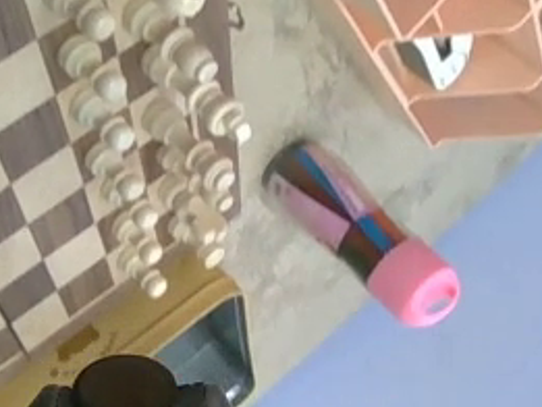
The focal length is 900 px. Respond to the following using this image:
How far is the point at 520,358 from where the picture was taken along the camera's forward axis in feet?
2.88

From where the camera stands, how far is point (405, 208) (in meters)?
0.78

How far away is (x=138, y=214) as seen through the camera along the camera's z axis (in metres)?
0.39

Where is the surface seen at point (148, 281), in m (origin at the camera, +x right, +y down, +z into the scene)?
(-0.062, 0.039, 0.443)

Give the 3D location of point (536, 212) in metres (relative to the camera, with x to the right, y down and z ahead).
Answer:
(0.267, 0.011, 0.937)

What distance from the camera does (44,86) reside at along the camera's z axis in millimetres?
328

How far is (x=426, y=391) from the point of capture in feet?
2.88

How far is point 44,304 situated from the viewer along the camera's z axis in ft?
1.40

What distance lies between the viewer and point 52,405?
0.12 meters

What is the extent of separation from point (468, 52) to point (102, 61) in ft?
0.79

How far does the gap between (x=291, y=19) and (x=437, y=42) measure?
0.253 ft

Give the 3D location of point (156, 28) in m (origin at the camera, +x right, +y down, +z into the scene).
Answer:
(-0.044, -0.065, 0.335)

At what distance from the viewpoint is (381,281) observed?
0.51m

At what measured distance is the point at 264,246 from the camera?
2.051ft
